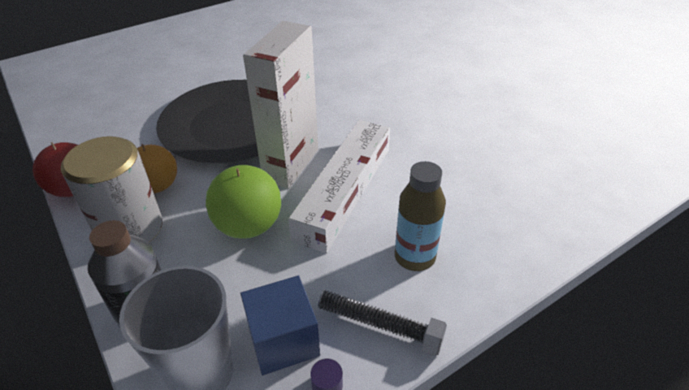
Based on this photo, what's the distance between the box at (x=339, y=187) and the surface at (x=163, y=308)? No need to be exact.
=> Somewhere around 237 mm.
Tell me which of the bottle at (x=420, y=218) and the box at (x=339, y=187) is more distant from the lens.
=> The more distant is the box.
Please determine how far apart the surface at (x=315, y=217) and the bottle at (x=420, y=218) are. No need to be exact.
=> That's roughly 120 mm.
